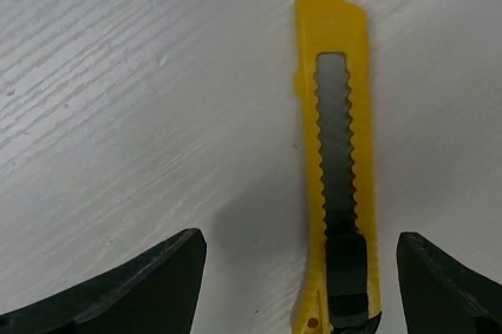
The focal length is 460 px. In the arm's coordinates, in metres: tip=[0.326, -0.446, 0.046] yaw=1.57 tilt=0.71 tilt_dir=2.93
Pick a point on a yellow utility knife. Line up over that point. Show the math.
Yellow utility knife: at (338, 315)
Spot straight below the gripper: (293, 227)
Error right in the picture: about 0.015 m
Error up in the picture: about -0.030 m
Picture right, in the arm's axes = (cos(yaw), sin(yaw)) = (cos(1.57), sin(1.57)) = (0.001, 1.000)
Picture up, in the arm's axes = (-sin(yaw), cos(yaw)) = (-1.000, 0.001)
Move = error right * picture right + error up * picture up = 0.015 * (0.001, 1.000) + (-0.030) * (-1.000, 0.001) = (0.030, 0.015) m
New position = tip + move = (0.326, -0.446) + (0.030, 0.015) = (0.356, -0.431) m
Length of the move = sqrt(0.030^2 + 0.015^2) = 0.034 m
Lined up before moving (within 0.02 m)? 0.034 >= 0.02, so no
